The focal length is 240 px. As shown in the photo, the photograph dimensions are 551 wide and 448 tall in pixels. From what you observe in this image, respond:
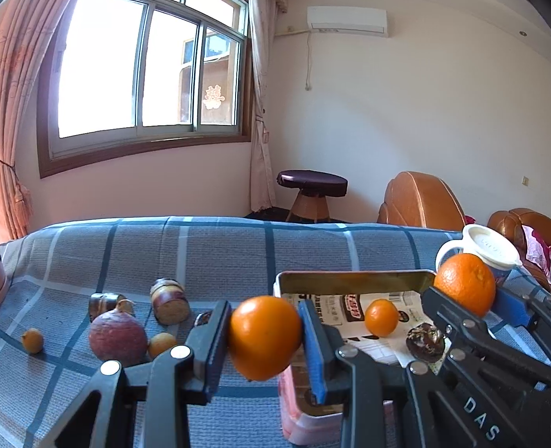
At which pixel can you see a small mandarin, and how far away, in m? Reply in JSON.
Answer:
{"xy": [382, 318], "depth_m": 0.197}

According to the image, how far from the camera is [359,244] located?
0.976 feet

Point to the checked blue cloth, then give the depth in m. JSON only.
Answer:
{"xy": [232, 252], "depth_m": 0.274}

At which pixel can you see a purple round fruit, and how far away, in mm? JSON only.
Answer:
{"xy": [117, 337], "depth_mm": 132}

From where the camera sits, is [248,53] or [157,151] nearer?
[157,151]

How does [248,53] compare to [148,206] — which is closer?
[148,206]

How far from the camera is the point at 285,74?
2159 mm

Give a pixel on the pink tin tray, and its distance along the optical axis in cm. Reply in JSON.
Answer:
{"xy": [310, 425], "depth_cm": 9.3}

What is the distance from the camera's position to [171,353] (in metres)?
0.067

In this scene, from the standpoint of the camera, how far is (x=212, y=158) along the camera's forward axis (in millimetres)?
1758

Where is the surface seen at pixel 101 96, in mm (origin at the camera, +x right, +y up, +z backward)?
(-890, 700, -874)

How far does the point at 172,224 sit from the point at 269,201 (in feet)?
7.202

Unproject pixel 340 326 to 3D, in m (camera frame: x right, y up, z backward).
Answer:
(0.067, -0.102, -0.220)

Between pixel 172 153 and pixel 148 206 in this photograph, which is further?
pixel 172 153

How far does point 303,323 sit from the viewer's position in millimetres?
100

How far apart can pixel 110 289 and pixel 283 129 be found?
240.7 centimetres

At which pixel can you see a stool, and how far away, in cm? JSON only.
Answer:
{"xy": [312, 194], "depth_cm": 195.7}

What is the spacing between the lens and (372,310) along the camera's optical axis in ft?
0.675

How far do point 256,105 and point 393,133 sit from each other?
4.352ft

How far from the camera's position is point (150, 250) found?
0.260 metres

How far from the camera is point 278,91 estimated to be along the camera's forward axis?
224.3cm

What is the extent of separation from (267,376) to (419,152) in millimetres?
2443
